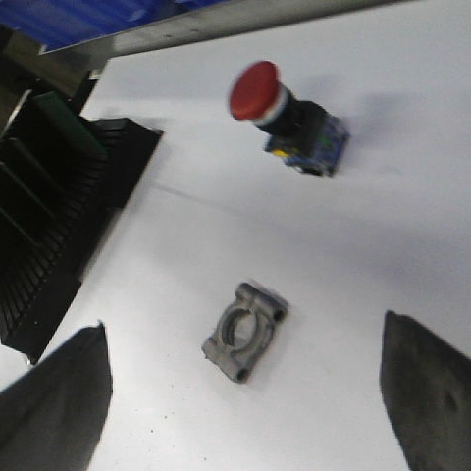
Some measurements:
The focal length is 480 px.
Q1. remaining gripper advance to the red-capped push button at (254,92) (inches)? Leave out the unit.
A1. 7.4

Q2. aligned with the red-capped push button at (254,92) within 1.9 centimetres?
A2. No

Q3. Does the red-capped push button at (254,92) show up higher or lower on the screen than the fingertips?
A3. Higher

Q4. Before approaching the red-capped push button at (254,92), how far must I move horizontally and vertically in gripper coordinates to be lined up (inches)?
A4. right 0.3, up 1.7

